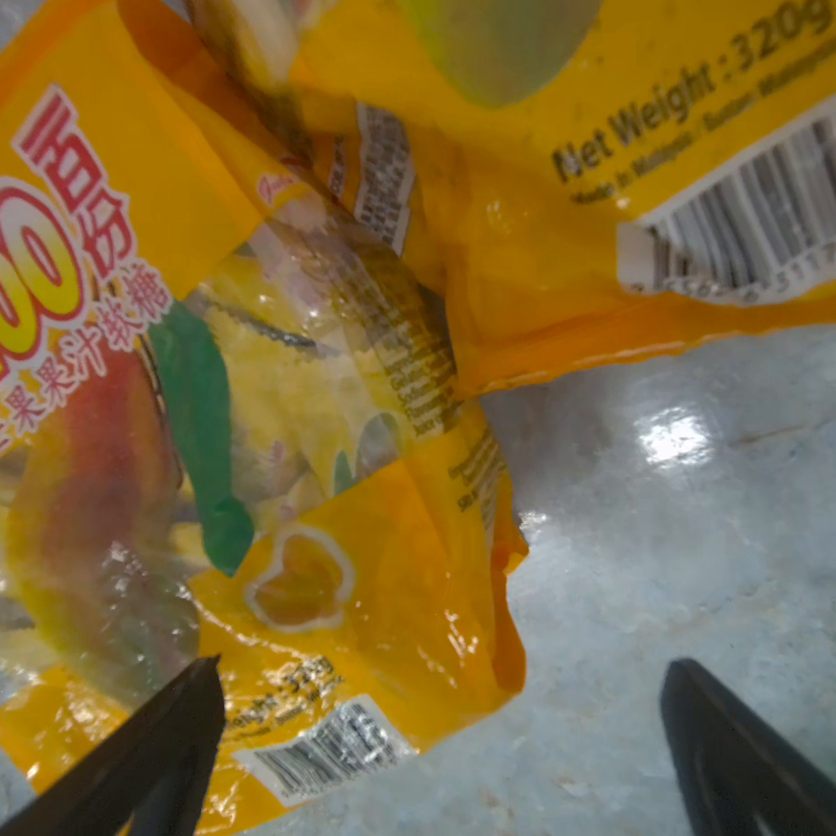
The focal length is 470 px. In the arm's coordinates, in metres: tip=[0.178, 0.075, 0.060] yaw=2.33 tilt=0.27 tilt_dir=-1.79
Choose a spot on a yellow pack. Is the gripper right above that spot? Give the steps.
Yellow pack: at (134, 373)
Spot straight below the gripper: (454, 685)
Offset right in the image: about -0.070 m
Offset up in the image: about 0.057 m
Image right, in the arm's axes = (cos(yaw), sin(yaw)) = (cos(2.33), sin(2.33)) = (-0.688, 0.725)
Image up, in the arm's axes = (-sin(yaw), cos(yaw)) = (-0.725, -0.688)
Move = offset right * image right + offset up * image up = -0.070 * (-0.688, 0.725) + 0.057 * (-0.725, -0.688) = (0.007, -0.090) m
Target = tip + move = (0.178, 0.075) + (0.007, -0.090) = (0.185, -0.015) m
Distance to move = sqrt(0.007^2 + (-0.090)^2) = 0.090 m
Lined up (within 0.02 m)? 0.090 >= 0.02, so no
